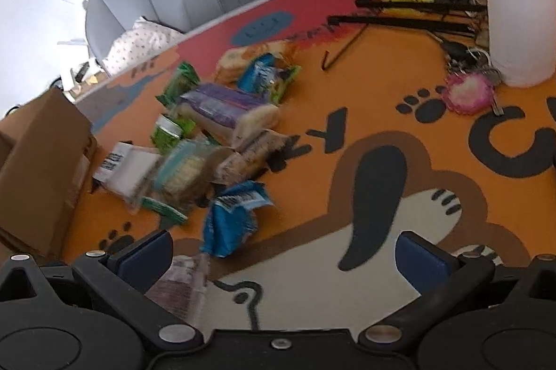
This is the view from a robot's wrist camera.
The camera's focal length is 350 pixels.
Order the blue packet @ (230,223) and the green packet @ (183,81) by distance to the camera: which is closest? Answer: The blue packet sits closer.
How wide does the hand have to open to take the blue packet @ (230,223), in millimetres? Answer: About 34mm.
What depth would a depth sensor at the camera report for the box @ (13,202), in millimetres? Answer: Its depth is about 248mm.
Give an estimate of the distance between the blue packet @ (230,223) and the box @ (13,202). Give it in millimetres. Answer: Roughly 214mm.
